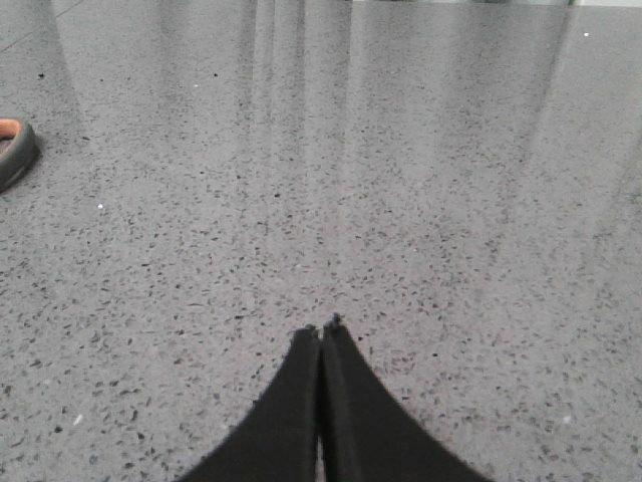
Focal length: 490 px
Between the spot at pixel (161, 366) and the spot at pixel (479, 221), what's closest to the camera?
the spot at pixel (161, 366)
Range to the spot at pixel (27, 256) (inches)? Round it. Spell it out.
eight inches
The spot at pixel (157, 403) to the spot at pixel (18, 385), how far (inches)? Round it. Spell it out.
two inches
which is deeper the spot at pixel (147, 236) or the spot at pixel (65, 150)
the spot at pixel (65, 150)
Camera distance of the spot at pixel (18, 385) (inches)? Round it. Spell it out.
six inches
